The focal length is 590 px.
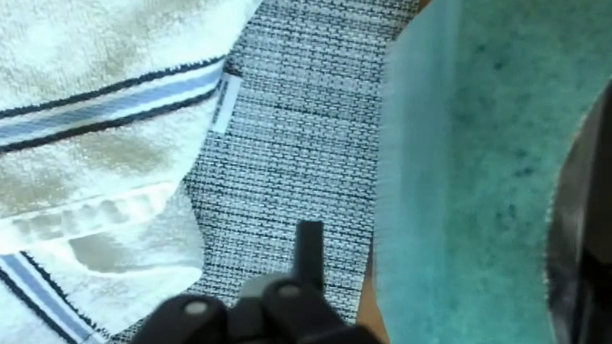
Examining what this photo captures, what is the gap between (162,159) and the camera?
245 millimetres

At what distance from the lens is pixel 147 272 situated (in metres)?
0.26

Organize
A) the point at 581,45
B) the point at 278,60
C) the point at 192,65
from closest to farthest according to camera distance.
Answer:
the point at 581,45 < the point at 192,65 < the point at 278,60

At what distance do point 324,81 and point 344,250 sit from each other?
0.257 feet

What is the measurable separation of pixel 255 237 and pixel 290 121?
0.183 feet

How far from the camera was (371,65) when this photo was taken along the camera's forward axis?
26.2cm

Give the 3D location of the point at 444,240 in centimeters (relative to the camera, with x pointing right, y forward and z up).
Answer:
(3.3, 14.0, -1.6)

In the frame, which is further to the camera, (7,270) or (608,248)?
(7,270)

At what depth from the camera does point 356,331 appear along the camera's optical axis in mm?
102

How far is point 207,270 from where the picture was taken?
0.28 metres

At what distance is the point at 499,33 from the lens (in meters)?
0.13

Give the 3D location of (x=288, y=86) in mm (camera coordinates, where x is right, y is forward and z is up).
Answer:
(-8, 264, 38)

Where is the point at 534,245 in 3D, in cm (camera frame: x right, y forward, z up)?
(5.4, 13.8, -1.7)

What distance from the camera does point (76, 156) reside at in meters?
0.24

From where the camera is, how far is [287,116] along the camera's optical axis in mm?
266

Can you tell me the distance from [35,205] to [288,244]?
0.352 ft

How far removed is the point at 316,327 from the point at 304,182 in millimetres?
164

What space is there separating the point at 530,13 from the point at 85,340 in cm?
23.5

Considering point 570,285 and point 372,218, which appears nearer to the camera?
point 570,285

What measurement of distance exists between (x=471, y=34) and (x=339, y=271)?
0.548 ft

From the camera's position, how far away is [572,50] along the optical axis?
0.13 meters

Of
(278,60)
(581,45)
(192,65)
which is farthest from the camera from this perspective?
(278,60)
